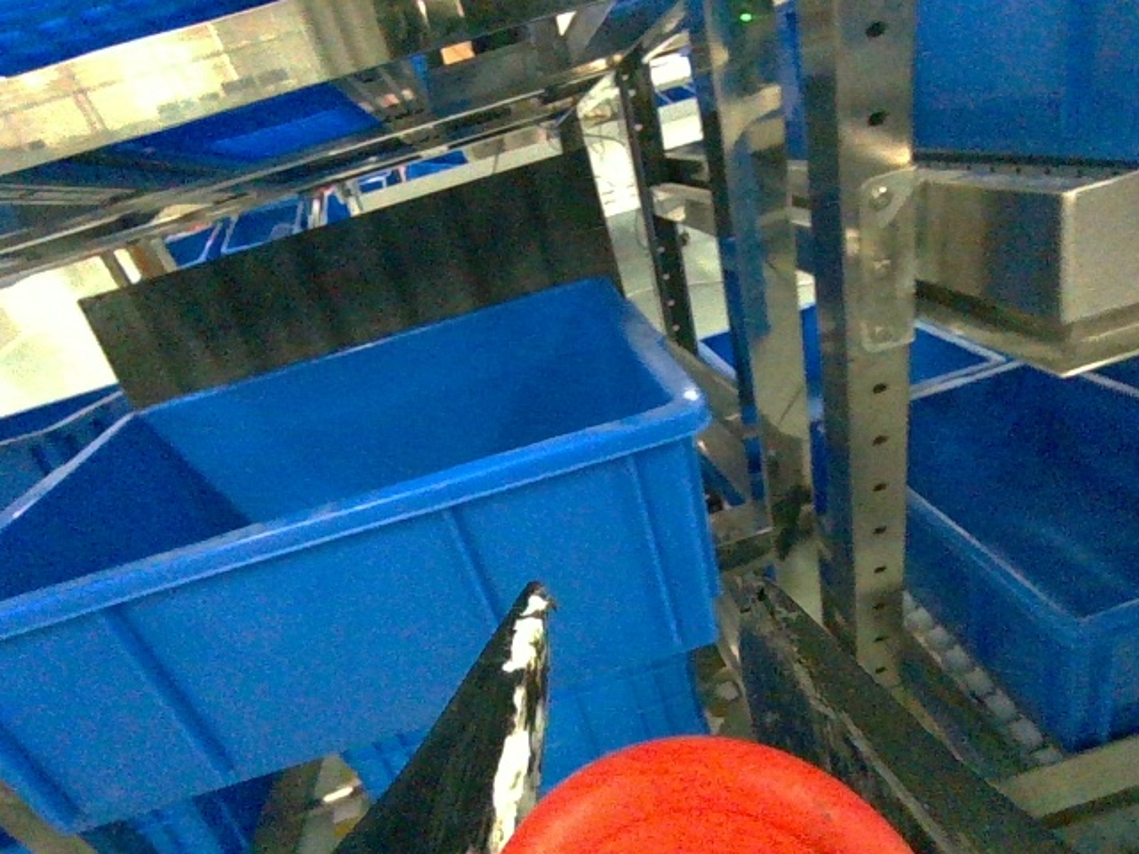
### I need the width of the dark ribbed panel at (356, 285).
10.8 centimeters.

### Nearer to camera: the red button at (712, 801), or the dark ribbed panel at (356, 285)?
The red button.

### Checking: how far is the large blue bin at (383, 516) from my camera right now?
36.1 centimeters.

### length the dark ribbed panel at (356, 285) please
47.6 centimeters.

### Not the pixel distance, the real one: how far is the large blue bin at (383, 516) from the dark ribbed panel at (356, 285)?
37.1 centimeters.

